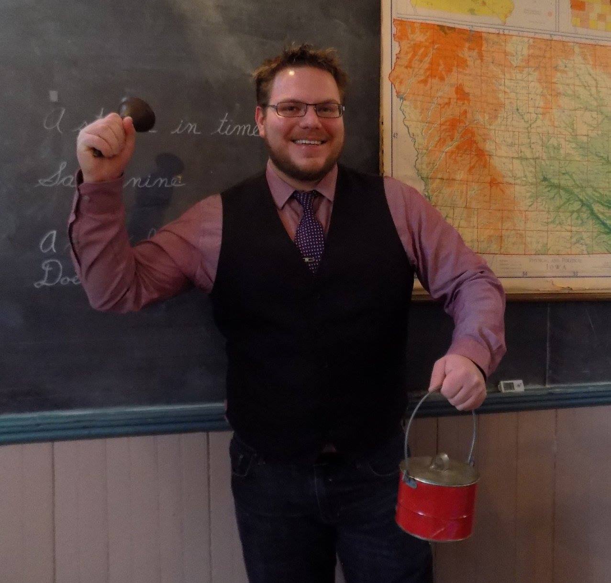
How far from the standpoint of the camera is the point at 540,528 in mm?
1497

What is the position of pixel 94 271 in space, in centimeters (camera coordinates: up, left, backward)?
(4, 39, -93)

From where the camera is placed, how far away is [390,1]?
1.30 metres

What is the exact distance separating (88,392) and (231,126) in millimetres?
757

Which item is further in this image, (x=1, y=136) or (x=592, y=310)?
(x=592, y=310)

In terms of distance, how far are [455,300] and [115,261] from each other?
691mm

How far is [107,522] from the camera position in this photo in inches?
49.6

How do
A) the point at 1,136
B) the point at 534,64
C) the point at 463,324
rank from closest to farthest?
the point at 463,324, the point at 1,136, the point at 534,64

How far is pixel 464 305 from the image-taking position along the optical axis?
100 centimetres

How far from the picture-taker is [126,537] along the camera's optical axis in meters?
1.27

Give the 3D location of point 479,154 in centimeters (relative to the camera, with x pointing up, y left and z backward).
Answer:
(38, -48, -137)

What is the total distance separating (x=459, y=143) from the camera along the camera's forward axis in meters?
1.36

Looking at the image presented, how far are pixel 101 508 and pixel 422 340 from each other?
94 cm

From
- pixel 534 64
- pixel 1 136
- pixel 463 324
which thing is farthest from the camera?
pixel 534 64

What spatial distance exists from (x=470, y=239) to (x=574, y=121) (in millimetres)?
470

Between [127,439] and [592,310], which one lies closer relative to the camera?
[127,439]

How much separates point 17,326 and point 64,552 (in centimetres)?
57

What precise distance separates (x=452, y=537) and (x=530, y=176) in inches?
39.3

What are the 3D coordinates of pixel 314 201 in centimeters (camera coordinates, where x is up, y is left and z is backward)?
(20, -2, -110)

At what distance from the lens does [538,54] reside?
4.58 ft

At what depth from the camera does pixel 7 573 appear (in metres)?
1.22

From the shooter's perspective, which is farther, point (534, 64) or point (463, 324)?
point (534, 64)

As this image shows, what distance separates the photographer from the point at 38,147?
3.86 feet
